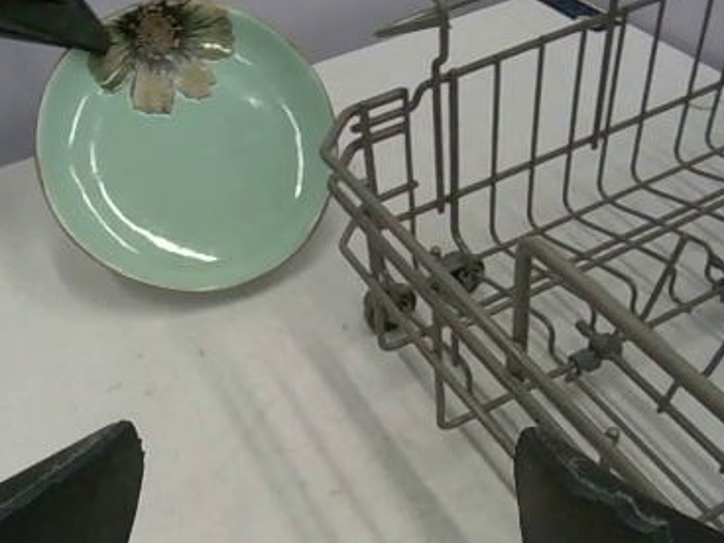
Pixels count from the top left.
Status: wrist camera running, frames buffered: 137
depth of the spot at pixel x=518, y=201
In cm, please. 59.6
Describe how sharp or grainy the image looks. Slightly soft and grainy
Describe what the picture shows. A green plate with a flower design is near a wire dish rack over a white surface, with dark gripper parts at the edges of the view.
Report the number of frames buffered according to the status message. 137 frames
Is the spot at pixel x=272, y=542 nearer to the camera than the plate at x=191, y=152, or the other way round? spot at pixel x=272, y=542
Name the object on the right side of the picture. It is a metal wire dish rack with small wheels.
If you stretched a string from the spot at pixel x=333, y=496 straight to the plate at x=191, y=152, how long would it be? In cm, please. 26.9
